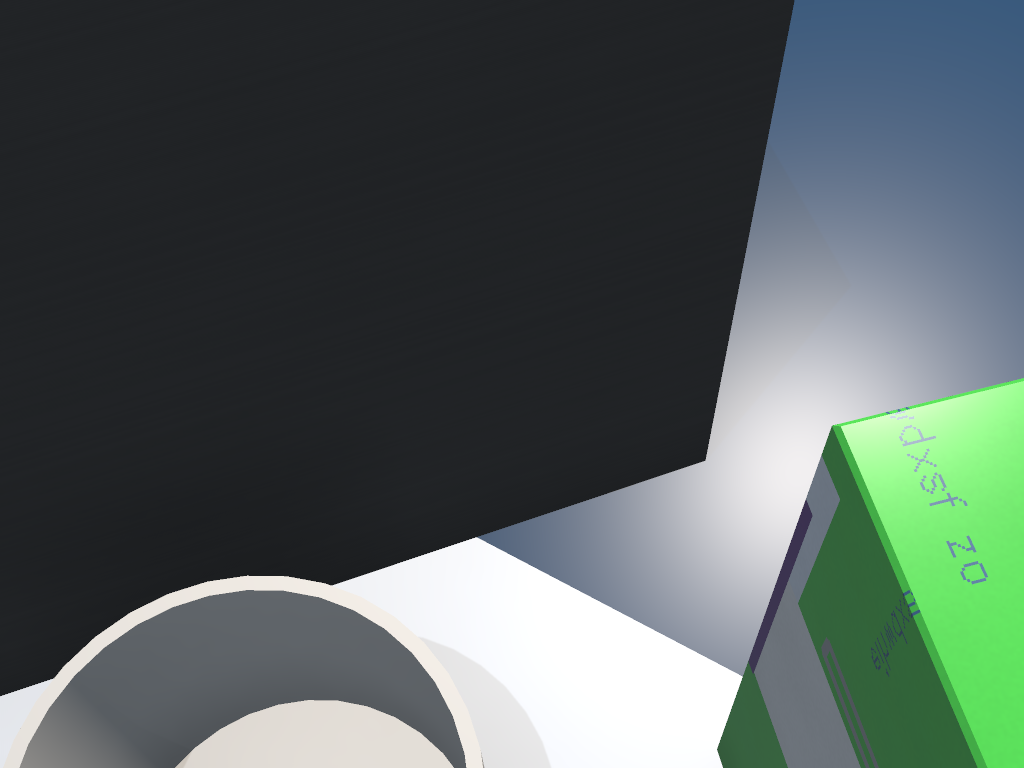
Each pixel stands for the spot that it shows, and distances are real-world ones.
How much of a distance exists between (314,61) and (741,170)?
9.2 centimetres

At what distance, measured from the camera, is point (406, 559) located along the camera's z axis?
0.348 m

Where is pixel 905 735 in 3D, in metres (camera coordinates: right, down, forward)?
(0.052, 0.047, 0.181)

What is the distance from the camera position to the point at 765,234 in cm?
39.6

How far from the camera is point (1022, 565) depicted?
16.9cm

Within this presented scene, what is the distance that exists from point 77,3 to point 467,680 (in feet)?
0.674

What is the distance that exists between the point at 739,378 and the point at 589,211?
0.137 meters

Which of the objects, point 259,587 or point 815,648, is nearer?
point 815,648

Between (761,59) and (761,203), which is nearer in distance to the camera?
(761,59)

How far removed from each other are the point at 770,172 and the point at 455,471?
0.153 m

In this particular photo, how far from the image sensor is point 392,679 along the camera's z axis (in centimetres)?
29.2

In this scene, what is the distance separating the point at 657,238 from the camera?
26.2 centimetres

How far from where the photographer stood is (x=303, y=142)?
207 mm

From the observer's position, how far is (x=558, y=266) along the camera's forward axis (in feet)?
0.849

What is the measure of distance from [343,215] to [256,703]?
0.477ft

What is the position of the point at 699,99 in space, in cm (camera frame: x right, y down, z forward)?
(3.2, -4.8, 23.1)

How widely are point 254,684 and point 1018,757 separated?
0.195 meters

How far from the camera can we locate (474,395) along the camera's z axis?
11.38 inches

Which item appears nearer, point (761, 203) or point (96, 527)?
point (96, 527)

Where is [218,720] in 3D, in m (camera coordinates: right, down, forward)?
(-0.069, 0.079, 0.320)

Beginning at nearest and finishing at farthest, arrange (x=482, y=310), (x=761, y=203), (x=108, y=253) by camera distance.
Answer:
1. (x=108, y=253)
2. (x=482, y=310)
3. (x=761, y=203)

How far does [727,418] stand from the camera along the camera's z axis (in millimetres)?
366

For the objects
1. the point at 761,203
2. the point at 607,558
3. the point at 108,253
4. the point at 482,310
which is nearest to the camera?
the point at 108,253
